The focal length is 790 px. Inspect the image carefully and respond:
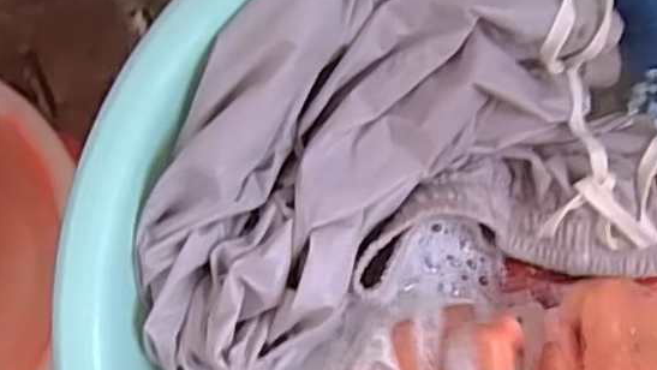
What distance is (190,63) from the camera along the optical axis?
41.1 centimetres

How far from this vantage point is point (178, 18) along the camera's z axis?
40.2cm

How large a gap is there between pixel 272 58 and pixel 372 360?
0.161 m

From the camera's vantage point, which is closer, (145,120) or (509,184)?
(145,120)

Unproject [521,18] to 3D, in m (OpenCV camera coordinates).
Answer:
(0.102, -0.088, 0.403)

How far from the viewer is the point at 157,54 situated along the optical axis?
403 millimetres

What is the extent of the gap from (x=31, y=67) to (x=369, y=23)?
70.0cm

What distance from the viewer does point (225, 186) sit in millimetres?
403

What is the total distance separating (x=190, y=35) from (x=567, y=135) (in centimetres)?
21.2

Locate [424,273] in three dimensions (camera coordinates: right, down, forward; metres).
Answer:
(0.056, 0.050, 0.446)

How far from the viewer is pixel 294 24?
38.1 centimetres

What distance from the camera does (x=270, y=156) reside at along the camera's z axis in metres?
0.428

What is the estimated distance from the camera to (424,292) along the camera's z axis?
1.448 ft

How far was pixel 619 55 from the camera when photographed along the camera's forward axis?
1.468 ft

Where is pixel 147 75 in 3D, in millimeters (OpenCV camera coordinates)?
(-88, -55, 404)

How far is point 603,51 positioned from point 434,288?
16.8 centimetres

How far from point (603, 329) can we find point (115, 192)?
24.9cm

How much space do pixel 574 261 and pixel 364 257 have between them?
125mm

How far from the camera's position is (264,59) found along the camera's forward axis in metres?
0.388
